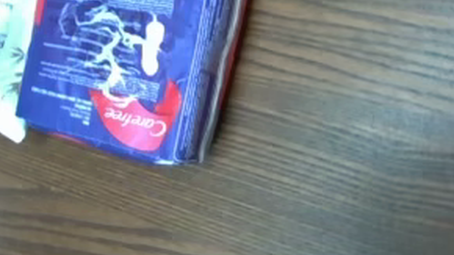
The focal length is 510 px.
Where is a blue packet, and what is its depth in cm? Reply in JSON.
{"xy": [140, 10], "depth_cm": 28.7}
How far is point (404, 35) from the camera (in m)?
0.287
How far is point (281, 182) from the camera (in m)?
0.309
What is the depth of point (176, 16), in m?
0.278
